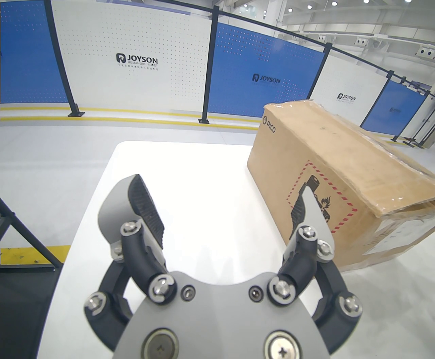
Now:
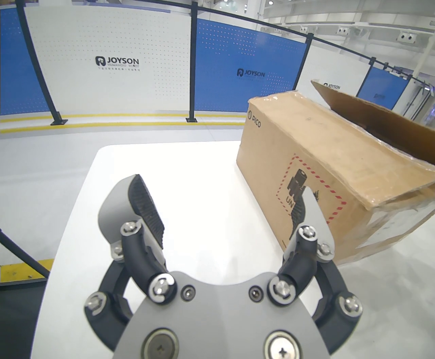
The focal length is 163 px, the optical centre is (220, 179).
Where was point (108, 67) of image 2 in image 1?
[127, 64]
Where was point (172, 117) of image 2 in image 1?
[186, 117]
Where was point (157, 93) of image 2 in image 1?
[173, 93]
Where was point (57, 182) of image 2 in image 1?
[71, 172]
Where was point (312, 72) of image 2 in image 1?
[328, 82]
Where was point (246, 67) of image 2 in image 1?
[262, 73]
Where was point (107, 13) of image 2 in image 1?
[131, 12]
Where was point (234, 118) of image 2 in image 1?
[246, 123]
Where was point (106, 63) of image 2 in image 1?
[126, 60]
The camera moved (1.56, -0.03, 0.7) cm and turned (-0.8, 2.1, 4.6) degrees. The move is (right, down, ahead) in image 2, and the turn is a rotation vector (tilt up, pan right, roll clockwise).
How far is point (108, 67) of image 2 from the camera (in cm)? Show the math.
In image 1: (127, 64)
Lens distortion: too large to triangulate
Depth by eye ~ 154.1 cm
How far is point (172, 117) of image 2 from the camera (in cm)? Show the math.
In image 1: (186, 117)
Lens distortion: small
Without the rotation = (186, 117) rotated by (0.8, -2.1, -4.6) degrees = (174, 117)
Parallax in x = 174 - 172 = 2 px, too small to triangulate
Depth by eye ~ 211.0 cm
